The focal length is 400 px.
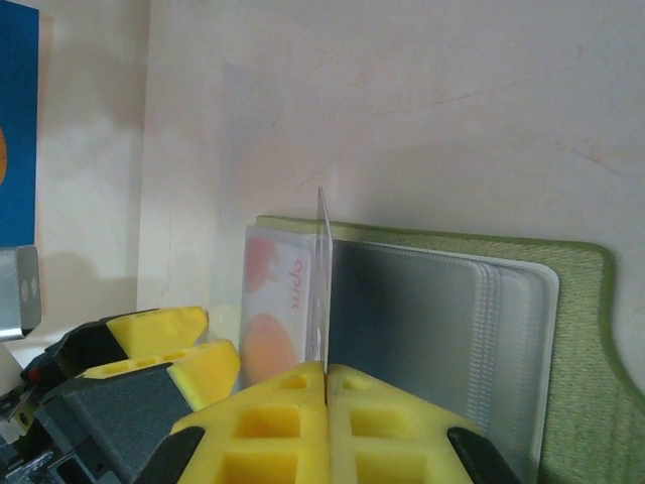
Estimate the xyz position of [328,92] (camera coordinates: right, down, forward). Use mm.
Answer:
(3, -59, 156)

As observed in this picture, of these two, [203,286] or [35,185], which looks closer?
[203,286]

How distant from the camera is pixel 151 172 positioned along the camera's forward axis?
49.4cm

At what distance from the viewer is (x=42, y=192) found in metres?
0.537

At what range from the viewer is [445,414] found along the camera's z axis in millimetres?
69

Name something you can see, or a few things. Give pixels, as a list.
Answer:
- thin pale sheet [325, 282]

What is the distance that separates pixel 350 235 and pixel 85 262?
0.561m

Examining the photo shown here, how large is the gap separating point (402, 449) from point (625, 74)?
0.251ft

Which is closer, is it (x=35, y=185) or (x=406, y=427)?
(x=406, y=427)

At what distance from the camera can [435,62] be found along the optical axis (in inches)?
4.31

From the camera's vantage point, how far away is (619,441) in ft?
0.225

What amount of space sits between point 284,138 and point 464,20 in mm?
100

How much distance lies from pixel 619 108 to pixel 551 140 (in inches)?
0.49

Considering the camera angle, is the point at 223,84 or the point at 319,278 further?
the point at 223,84

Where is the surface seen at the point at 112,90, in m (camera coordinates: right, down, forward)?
(-0.302, -0.220, 0.570)

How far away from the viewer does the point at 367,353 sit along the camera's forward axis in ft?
0.409

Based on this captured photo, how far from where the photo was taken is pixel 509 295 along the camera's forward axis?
0.290 ft

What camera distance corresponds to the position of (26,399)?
0.176m
